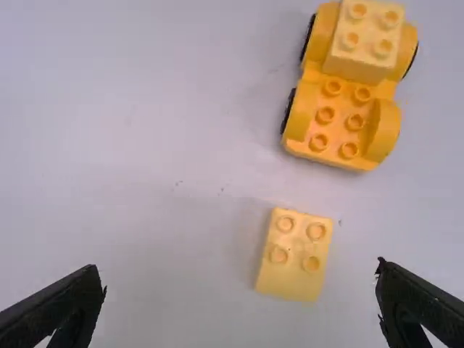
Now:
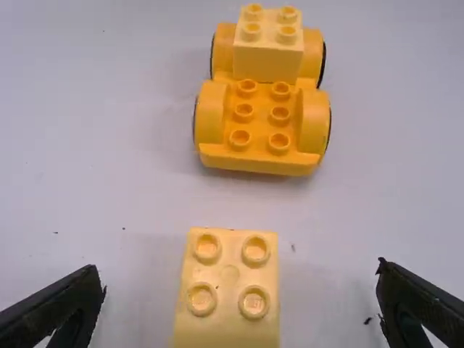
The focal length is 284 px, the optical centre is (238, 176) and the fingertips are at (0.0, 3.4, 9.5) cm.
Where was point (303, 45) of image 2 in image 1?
[395, 56]
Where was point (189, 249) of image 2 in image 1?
[273, 222]
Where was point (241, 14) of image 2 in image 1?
[344, 12]
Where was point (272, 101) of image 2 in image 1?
[352, 104]
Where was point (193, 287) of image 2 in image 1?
[274, 247]
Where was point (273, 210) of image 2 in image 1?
[331, 192]
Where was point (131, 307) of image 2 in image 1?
[226, 244]
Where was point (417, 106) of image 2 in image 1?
out of view
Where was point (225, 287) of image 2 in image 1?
[294, 250]
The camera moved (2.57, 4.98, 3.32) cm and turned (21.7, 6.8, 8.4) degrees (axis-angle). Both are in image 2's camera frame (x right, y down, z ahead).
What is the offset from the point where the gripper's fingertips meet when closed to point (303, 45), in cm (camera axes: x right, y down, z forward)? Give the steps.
Same point in image 1: (395, 56)
Lens distortion: small
Corrected for the turn = (395, 56) rotated by (-21.7, -6.8, -8.4) degrees = (333, 157)
Shift in y = 157 - 45 = 112 px
Pixels from centre = 157 - 176 = -19 px
Depth = (focal length * move down - pixels from centre * move ahead) / shift = (284 * 4.98 - (-19) * 3.32) / 112 = (1414.32 - (-63.08)) / 112 = 1477.4 / 112 = 13.2 cm
Right of the camera = (x - centre x) * depth / focal length = (303 - 238) * 13.2 / 284 = 3.0 cm
Down from the camera = (y - centre y) * depth / focal length = (45 - 176) * 13.2 / 284 = -6.1 cm
Offset = (right, down, depth) - fingertips = (3.0, -6.1, 13.2) - (0.0, 3.4, 9.5) = (3.0, -9.5, 3.7) cm
Between the fingers? no
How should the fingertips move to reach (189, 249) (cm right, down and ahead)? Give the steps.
Same point in image 1: (273, 222)
Lens distortion: small
Corrected for the turn = (273, 222) rotated by (-21.7, -6.8, -8.4) degrees = (257, 340)
Shift in y = 340 - 249 = 91 px
Pixels from centre = 340 - 176 = 164 px
Depth = (focal length * move down - pixels from centre * move ahead) / shift = (284 * 4.98 - 164 * 3.32) / 91 = (1414.32 - 544.48) / 91 = 869.84 / 91 = 9.6 cm
Right of the camera = (x - centre x) * depth / focal length = (189 - 238) * 9.6 / 284 = -1.7 cm
Down from the camera = (y - centre y) * depth / focal length = (249 - 176) * 9.6 / 284 = 2.5 cm
Offset = (right, down, depth) - fingertips = (-1.7, 2.5, 9.6) - (0.0, 3.4, 9.5) = (-1.7, -0.9, 0.1) cm
Between the fingers? yes
